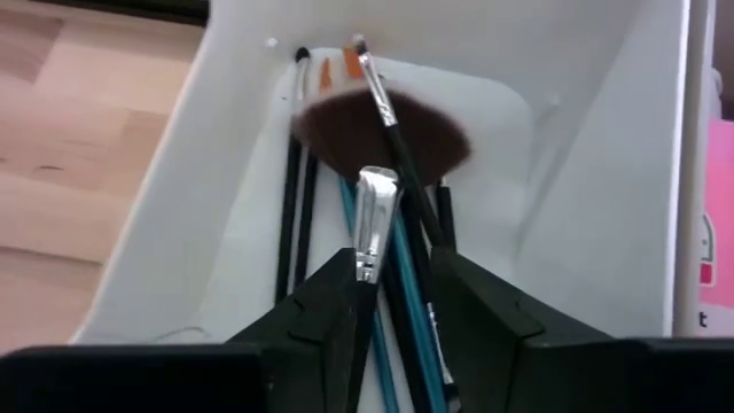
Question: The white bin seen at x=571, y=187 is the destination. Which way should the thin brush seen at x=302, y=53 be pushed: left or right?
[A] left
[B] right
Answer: [B] right

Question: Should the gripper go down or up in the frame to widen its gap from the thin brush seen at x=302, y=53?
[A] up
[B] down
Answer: [B] down

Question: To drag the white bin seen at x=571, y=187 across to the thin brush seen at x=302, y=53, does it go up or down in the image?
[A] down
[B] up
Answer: [B] up

